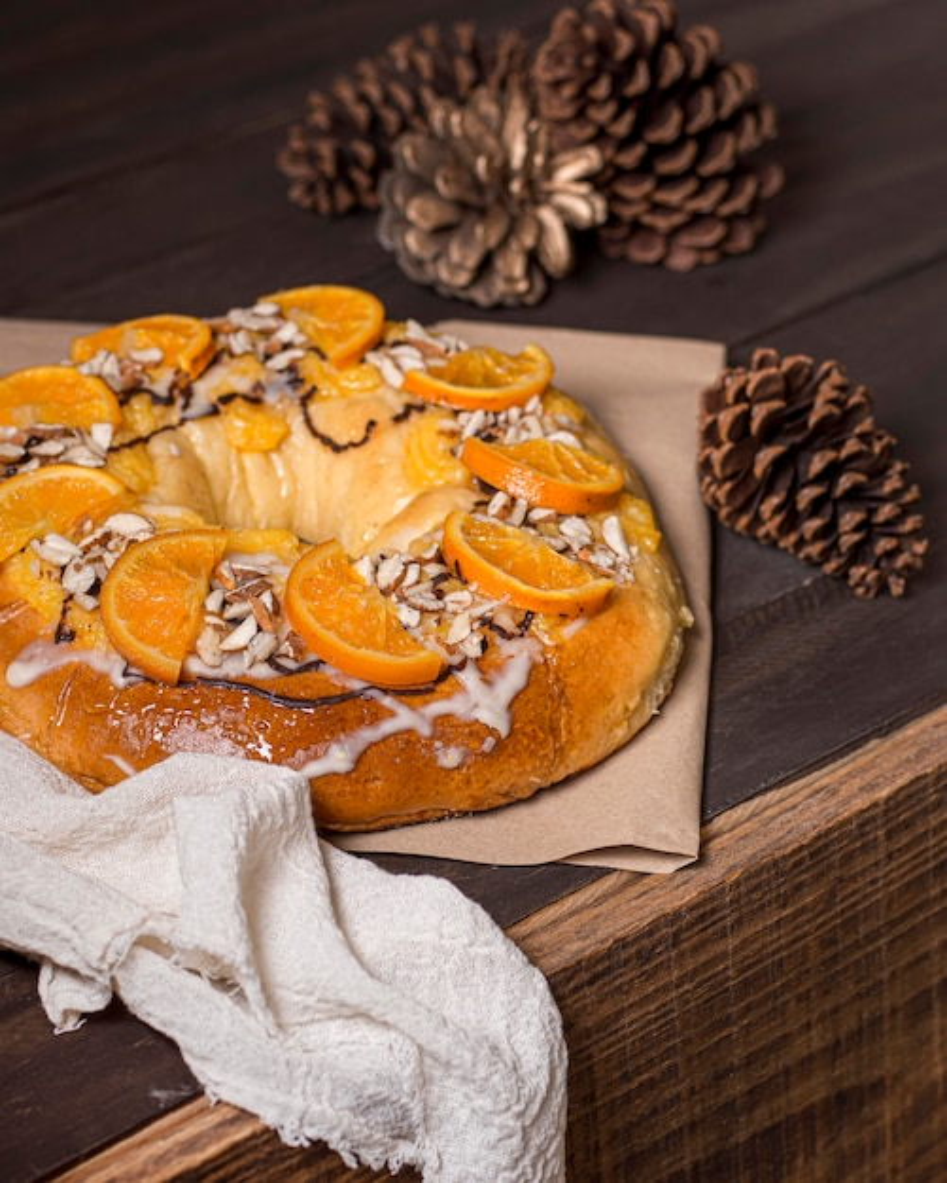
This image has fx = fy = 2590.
> How far away from the viewer does the candied orange slice at <520, 567> sit? Tell me briefly.
The distance from the camera to the candied orange slice at <520, 567> is 79.6 cm.
> Give me the depth of the surface at <637, 127>. Tell me briefly.
The range from the camera to the surface at <637, 127> is 101.8 cm.
> In this picture, how far from the camera is the surface at <407, 240>? Tell me briefly.
The surface at <407, 240> lies at roughly 101.4 cm from the camera.
